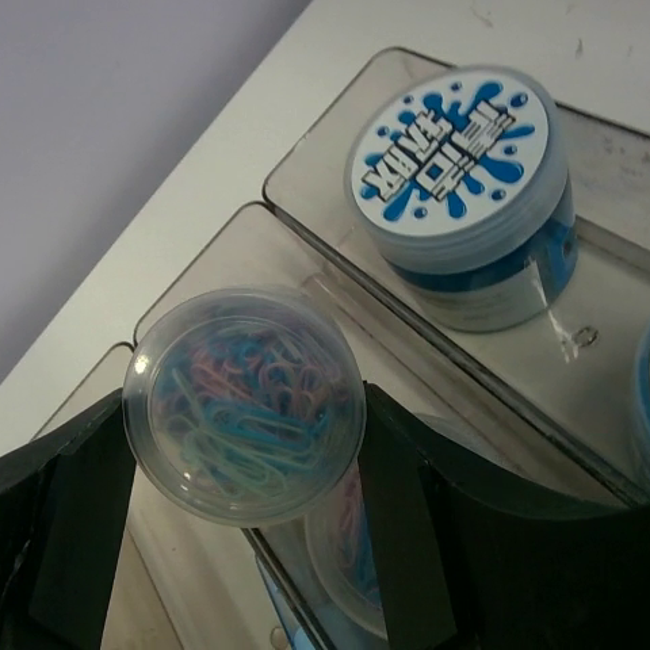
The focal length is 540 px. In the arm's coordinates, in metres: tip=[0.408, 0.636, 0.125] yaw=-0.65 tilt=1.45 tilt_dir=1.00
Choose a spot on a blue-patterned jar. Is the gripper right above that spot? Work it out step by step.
Blue-patterned jar: at (458, 186)
Spot straight below the gripper: (247, 398)
Offset right in the picture ≈ 0.067 m
Offset up in the picture ≈ 0.052 m
Picture right, in the arm's axes = (cos(yaw), sin(yaw)) = (cos(-0.65), sin(-0.65)) = (0.796, -0.605)
Picture up, in the arm's axes = (-sin(yaw), cos(yaw)) = (0.605, 0.796)
Move = offset right × picture right + offset up × picture up = 0.067 × (0.796, -0.605) + 0.052 × (0.605, 0.796) = (0.085, 0.001) m
Target = tip + move = (0.408, 0.636) + (0.085, 0.001) = (0.493, 0.637) m
Length of the move = √(0.085² + 0.001²) = 0.085 m
Lined up (within 0.02 m)? 0.085 ≥ 0.02, so no
